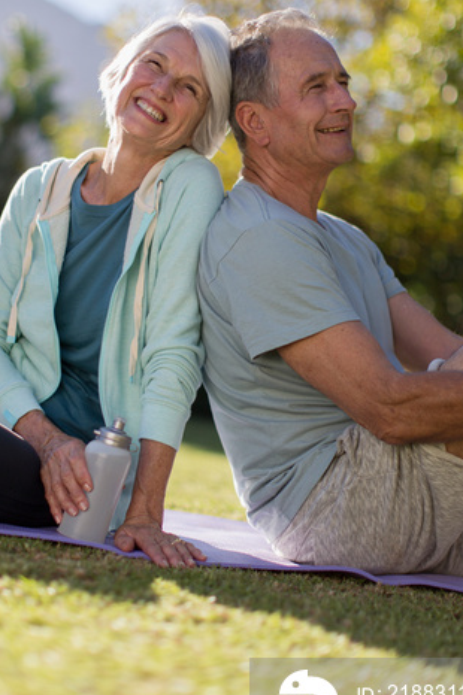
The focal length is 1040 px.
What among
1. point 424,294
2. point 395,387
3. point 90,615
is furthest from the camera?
point 424,294

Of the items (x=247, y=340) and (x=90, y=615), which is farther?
(x=247, y=340)

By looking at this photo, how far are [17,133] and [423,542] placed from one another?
27.3 meters

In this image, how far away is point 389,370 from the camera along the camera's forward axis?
289cm

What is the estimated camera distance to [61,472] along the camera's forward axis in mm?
3123

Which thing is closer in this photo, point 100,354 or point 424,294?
point 100,354

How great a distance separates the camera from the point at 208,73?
3.47m

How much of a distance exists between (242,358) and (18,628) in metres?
1.37

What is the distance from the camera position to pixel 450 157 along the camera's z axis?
55.3ft

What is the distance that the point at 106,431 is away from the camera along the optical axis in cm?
304

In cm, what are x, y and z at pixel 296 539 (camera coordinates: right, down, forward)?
(20, 59, 323)

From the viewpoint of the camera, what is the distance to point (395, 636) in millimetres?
2370

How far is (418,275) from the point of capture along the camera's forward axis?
1912cm

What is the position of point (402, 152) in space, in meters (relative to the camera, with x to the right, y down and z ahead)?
(2.89, -3.30, 17.63)

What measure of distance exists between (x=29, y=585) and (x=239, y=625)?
1.65ft

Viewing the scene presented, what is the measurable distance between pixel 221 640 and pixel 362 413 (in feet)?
3.21

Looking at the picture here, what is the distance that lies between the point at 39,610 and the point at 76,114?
3193 cm

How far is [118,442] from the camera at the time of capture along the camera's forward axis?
3.03 metres

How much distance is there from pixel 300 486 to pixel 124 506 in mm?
612

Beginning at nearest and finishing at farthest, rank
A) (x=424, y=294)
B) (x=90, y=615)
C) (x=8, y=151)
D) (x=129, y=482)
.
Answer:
1. (x=90, y=615)
2. (x=129, y=482)
3. (x=424, y=294)
4. (x=8, y=151)

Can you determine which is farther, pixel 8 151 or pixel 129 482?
pixel 8 151

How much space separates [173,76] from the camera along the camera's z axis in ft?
11.3

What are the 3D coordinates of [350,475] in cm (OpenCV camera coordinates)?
(34, 37, 305)
